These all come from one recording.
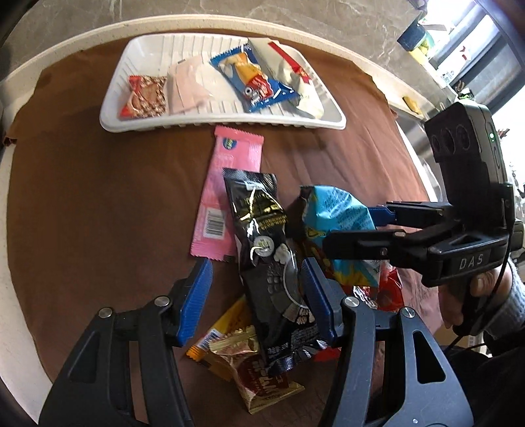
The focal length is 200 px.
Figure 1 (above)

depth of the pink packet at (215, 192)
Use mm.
163mm
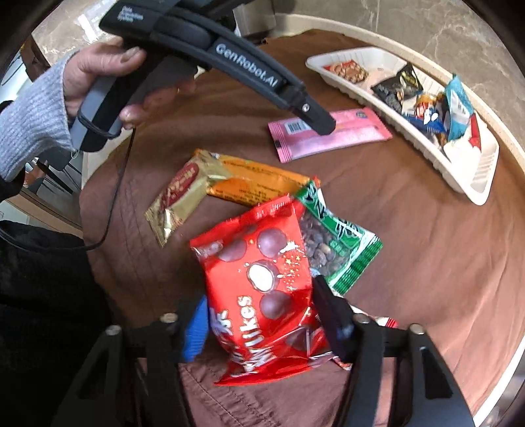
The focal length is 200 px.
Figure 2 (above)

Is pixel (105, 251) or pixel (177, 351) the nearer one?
pixel (177, 351)
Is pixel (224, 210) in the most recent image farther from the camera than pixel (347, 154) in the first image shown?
no
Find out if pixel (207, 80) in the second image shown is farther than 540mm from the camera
no
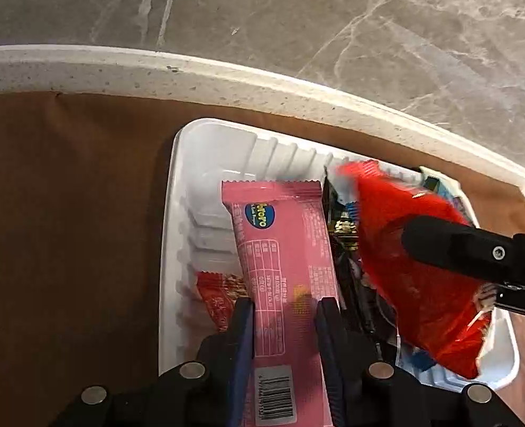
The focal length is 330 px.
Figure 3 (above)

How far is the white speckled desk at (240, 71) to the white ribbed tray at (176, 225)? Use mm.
122mm
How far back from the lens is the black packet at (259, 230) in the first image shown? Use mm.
143mm
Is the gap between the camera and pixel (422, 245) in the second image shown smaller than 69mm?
no
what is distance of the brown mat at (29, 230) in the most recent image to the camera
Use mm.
143mm
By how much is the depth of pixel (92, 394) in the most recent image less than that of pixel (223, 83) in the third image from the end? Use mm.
156mm
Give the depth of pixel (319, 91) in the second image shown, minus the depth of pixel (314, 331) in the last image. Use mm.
121mm
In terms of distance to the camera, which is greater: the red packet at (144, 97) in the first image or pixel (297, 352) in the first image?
the red packet at (144, 97) in the first image
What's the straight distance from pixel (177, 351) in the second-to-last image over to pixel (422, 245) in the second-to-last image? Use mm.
226mm
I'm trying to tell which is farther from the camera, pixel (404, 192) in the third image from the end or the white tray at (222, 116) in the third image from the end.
pixel (404, 192) in the third image from the end
